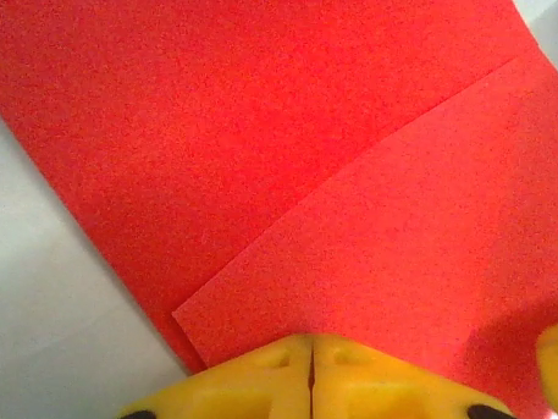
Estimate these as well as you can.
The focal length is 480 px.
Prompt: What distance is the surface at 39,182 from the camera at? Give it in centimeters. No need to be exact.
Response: 7 cm

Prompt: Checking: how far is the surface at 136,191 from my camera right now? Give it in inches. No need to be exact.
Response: 3 in

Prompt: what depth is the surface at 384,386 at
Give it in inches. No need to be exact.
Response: 3 in

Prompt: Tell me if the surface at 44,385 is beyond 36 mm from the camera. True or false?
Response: true

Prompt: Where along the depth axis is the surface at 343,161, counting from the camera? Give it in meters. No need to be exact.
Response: 0.09 m

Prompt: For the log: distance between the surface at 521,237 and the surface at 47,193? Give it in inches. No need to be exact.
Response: 4 in

